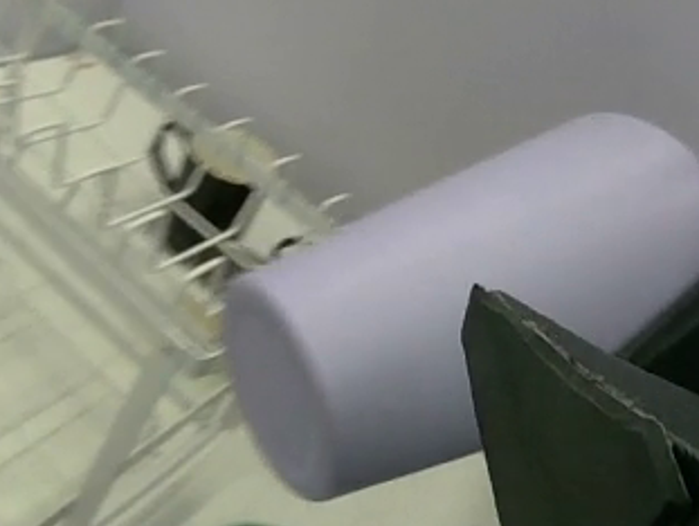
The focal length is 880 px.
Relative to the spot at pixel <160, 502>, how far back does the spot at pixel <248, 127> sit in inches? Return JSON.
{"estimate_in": 17.2}
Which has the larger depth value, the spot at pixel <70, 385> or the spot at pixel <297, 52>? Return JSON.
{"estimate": "spot at pixel <297, 52>"}
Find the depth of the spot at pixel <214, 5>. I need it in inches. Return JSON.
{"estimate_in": 40.0}
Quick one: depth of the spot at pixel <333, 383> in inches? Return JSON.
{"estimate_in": 8.1}
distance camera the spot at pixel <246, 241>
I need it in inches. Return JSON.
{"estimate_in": 34.8}
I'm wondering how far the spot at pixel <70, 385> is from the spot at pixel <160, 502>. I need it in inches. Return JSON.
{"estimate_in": 4.4}
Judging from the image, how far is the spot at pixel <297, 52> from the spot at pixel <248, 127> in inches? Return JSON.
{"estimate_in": 4.6}
